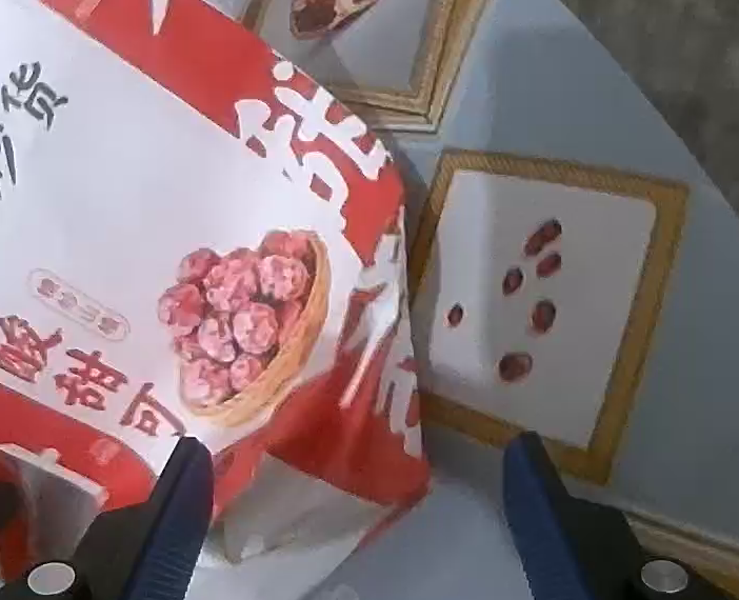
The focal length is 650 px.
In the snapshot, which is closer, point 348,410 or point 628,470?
point 628,470

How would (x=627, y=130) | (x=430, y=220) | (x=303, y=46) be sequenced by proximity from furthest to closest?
(x=303, y=46) > (x=430, y=220) > (x=627, y=130)

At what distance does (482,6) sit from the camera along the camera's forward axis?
8.53 inches

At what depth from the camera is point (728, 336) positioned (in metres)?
0.139

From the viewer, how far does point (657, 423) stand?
14.5 centimetres

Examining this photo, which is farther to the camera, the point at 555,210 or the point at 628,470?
the point at 555,210

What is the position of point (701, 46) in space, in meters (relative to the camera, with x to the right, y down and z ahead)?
(0.405, -0.307, 0.671)

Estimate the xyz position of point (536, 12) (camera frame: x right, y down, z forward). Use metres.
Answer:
(0.057, -0.099, 0.202)

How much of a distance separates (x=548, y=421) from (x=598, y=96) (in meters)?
0.097

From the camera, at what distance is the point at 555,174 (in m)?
0.181

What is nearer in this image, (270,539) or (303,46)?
(270,539)

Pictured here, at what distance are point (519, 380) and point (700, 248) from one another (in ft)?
0.197

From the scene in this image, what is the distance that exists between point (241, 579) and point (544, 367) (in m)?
0.106

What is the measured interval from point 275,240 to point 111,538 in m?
0.113

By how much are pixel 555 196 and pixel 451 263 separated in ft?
0.124

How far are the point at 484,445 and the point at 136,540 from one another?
111 mm

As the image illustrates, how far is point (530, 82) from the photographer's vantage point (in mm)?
195

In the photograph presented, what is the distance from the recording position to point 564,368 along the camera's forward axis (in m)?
0.164

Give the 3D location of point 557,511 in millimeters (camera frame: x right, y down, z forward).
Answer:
(29, 32, 93)

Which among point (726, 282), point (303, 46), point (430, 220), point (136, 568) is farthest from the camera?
point (303, 46)

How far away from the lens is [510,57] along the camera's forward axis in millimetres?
203

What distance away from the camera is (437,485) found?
0.182m

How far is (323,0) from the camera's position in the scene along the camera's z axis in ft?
0.918
